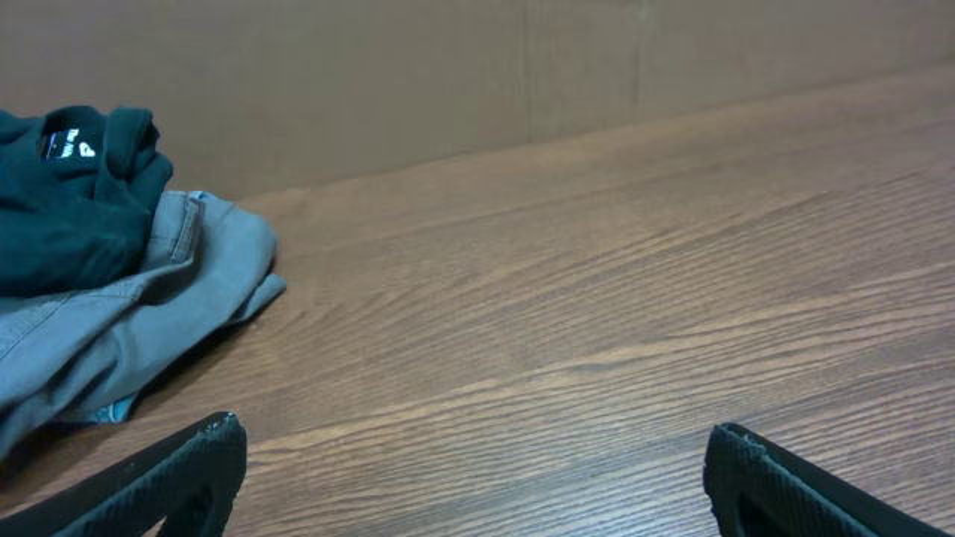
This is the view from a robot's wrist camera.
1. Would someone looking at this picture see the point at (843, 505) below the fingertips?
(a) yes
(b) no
(a)
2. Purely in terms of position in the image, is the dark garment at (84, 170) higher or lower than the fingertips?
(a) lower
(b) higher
(b)
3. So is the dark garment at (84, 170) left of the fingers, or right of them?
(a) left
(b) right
(a)
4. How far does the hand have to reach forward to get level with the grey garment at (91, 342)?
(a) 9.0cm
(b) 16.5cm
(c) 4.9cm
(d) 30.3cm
(b)
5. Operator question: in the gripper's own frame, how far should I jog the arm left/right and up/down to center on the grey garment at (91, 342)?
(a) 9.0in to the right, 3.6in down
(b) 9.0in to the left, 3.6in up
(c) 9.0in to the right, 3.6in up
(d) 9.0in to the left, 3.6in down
(d)
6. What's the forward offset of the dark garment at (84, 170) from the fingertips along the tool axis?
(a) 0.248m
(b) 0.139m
(a)
